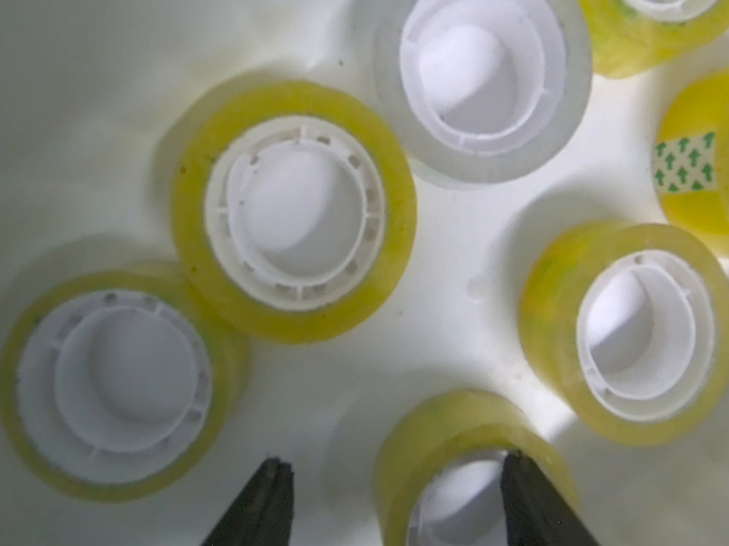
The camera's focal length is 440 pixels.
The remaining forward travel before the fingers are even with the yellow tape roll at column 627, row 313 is 0.032 metres.
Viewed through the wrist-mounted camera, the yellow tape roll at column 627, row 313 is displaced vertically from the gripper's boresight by 0.017 metres up.
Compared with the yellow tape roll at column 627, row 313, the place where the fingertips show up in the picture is lower.
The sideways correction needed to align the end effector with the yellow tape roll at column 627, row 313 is 0.062 metres right.
